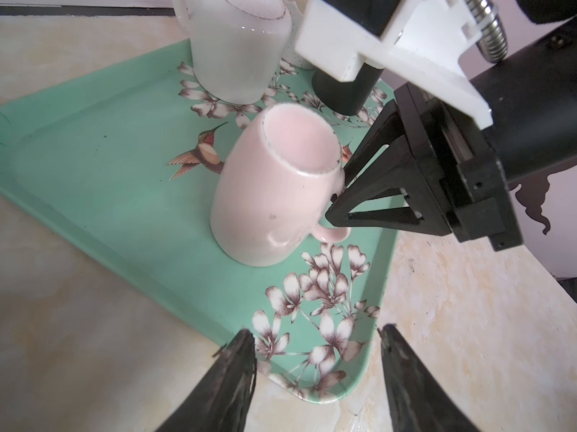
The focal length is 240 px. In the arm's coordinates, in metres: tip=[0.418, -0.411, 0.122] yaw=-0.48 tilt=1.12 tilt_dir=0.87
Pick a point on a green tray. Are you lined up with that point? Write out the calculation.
Green tray: pixel (77, 149)
Where the gripper would land, going straight down: (252, 363)
Gap right in the image ≈ -0.151 m
Gap up in the image ≈ 0.125 m
Image right, in the arm's axes = (cos(yaw), sin(yaw)) = (cos(-0.48), sin(-0.48)) = (0.887, -0.462)
Image up, in the arm's axes = (-sin(yaw), cos(yaw)) = (0.462, 0.887)
Move = gap right · image right + gap up · image up = -0.151 · (0.887, -0.462) + 0.125 · (0.462, 0.887) = (-0.076, 0.181) m
New position = tip + move = (0.418, -0.411) + (-0.076, 0.181) = (0.342, -0.230) m
Distance to move = √((-0.076)² + 0.181²) = 0.196 m
Lined up (within 0.02 m)? 0.196 ≥ 0.02, so no
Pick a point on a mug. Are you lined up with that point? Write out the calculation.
Mug: pixel (275, 194)
Where the gripper would land, going straight down: (252, 363)
Gap right in the image ≈ -0.017 m (measured parallel to the ground, though from here the point appears right of the landing spot)
Gap up in the image ≈ 0.070 m
Image right, in the arm's axes = (cos(yaw), sin(yaw)) = (cos(-0.48), sin(-0.48)) = (0.887, -0.462)
Image up, in the arm's axes = (-sin(yaw), cos(yaw)) = (0.462, 0.887)
Move = gap right · image right + gap up · image up = -0.017 · (0.887, -0.462) + 0.070 · (0.462, 0.887) = (0.017, 0.070) m
New position = tip + move = (0.418, -0.411) + (0.017, 0.070) = (0.435, -0.341) m
Distance to move = √(0.017² + 0.070²) = 0.072 m
Lined up (within 0.02 m)? 0.072 ≥ 0.02, so no
